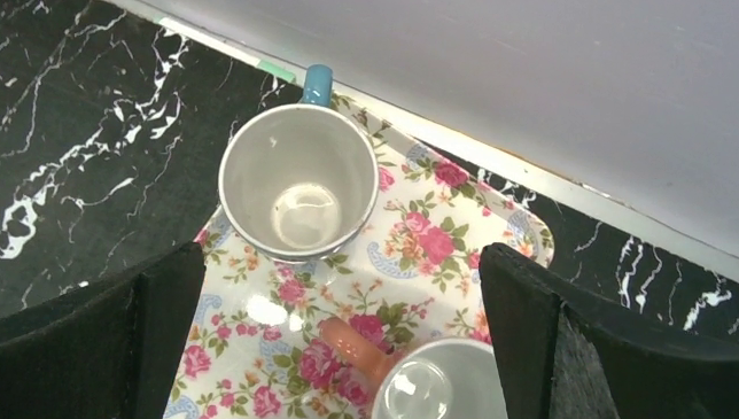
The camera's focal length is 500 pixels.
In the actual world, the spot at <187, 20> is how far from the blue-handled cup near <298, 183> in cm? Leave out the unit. 16.2
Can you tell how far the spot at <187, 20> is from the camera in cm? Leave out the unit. 38.0
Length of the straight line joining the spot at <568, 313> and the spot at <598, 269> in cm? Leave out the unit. 31.1
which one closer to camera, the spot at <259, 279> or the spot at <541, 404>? spot at <541, 404>
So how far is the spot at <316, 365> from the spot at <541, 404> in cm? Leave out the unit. 25.0
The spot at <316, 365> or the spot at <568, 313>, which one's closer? spot at <568, 313>
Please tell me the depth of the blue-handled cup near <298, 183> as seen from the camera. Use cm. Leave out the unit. 34.9
